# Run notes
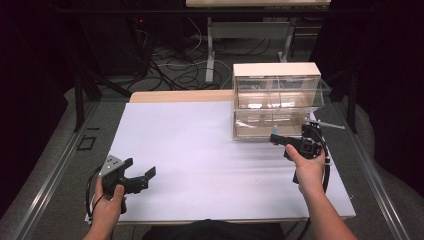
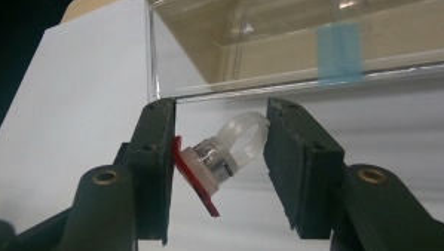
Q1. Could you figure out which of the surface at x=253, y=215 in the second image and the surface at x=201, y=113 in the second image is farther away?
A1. The surface at x=201, y=113 in the second image

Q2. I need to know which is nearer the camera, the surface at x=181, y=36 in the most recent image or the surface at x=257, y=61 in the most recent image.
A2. The surface at x=181, y=36 in the most recent image

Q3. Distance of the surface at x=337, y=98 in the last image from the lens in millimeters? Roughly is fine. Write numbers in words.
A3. Two hundred fifty-four millimetres

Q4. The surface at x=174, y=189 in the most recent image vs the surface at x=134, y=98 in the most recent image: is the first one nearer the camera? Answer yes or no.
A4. Yes

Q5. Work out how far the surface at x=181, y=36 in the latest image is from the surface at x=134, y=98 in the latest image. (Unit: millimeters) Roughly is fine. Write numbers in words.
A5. One hundred forty-seven millimetres

